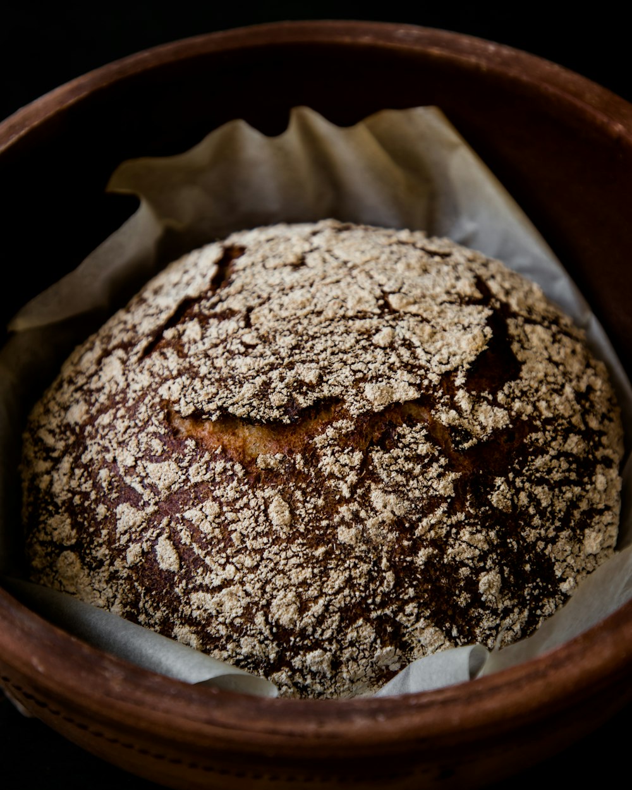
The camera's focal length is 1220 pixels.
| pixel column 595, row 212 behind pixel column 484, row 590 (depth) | 0.084m |
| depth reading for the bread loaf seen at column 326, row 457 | 0.427m |
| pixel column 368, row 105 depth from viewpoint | 0.534m |
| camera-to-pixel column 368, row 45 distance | 0.514m |
